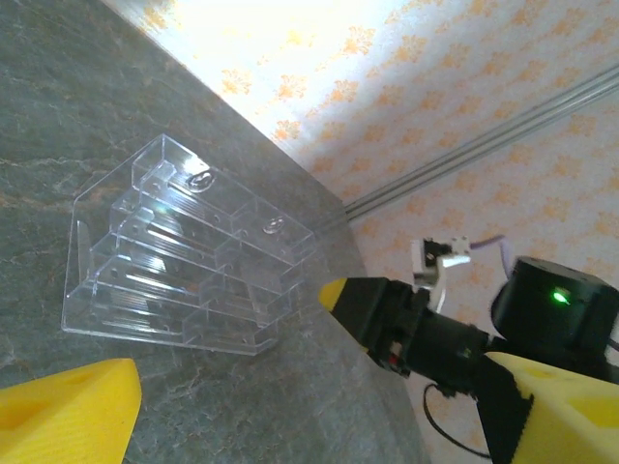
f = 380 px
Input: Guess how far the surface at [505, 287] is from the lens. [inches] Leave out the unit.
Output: 12
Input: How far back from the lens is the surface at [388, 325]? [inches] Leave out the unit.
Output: 12
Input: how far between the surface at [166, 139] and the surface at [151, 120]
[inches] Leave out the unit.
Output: 1
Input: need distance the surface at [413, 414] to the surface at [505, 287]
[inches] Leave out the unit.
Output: 21
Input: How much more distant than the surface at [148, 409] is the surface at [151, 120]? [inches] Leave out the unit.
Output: 6
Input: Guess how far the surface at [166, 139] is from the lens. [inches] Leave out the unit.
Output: 17
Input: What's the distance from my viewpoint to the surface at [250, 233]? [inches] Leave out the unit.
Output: 19
